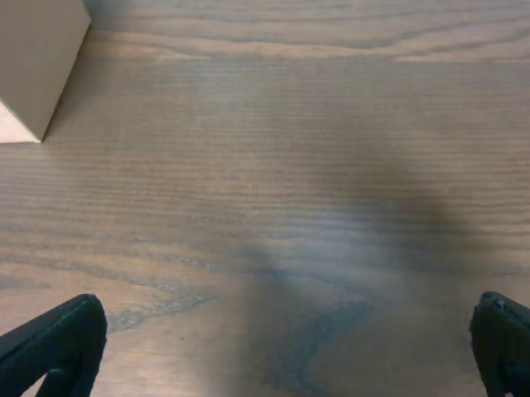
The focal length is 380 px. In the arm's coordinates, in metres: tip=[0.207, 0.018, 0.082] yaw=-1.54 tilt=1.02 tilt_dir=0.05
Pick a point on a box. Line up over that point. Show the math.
Box: pixel (0, 24)
Where the gripper would land: (291, 375)
Gap right in the picture ≈ -0.163 m
Gap up in the picture ≈ 0.169 m
Picture right, in the arm's axes = (cos(yaw), sin(yaw)) = (cos(-1.54), sin(-1.54)) = (0.031, -1.000)
Picture up, in the arm's axes = (-sin(yaw), cos(yaw)) = (1.000, 0.031)
Move = gap right * picture right + gap up * picture up = -0.163 * (0.031, -1.000) + 0.169 * (1.000, 0.031) = (0.164, 0.168) m
Goal = tip + move = (0.207, 0.018) + (0.164, 0.168) = (0.371, 0.186) m
Distance to move = sqrt(0.164^2 + 0.168^2) = 0.235 m
Lined up before moving (within 0.02 m)? 0.235 >= 0.02, so no
